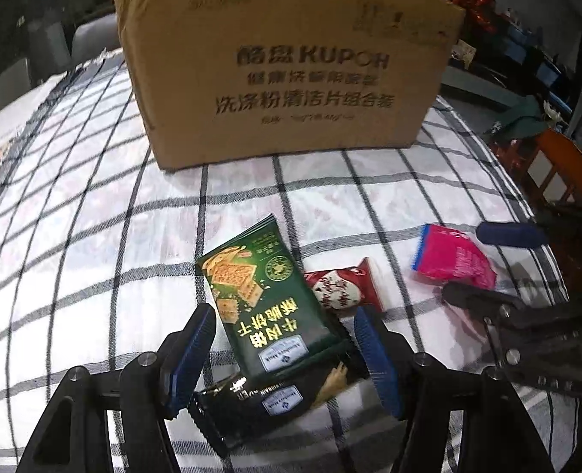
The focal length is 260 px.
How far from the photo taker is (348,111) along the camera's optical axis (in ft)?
0.597

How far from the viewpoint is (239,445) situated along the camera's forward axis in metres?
0.099

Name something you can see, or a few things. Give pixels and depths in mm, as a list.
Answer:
- black packet (262, 404): 108 mm
- green cracker packet (265, 292): 124 mm

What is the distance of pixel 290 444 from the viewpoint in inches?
4.12

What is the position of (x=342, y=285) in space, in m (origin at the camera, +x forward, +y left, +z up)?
(0.134, -0.027, -0.026)

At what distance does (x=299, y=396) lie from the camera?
0.366ft

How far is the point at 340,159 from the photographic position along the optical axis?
0.706 feet

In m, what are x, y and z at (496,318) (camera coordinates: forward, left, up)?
(0.101, -0.107, -0.042)

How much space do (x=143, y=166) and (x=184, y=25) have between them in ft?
0.432

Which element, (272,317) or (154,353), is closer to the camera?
(154,353)

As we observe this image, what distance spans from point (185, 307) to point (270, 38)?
16.4cm

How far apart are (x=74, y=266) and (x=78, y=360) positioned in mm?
70

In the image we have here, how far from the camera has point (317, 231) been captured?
6.87 inches

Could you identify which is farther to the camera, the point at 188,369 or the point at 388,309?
the point at 388,309

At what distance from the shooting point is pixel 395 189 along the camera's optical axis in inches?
7.98

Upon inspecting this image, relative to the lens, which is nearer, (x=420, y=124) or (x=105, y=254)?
(x=105, y=254)

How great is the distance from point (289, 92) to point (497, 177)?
257mm

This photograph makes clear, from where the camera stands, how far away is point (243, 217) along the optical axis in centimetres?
17.5
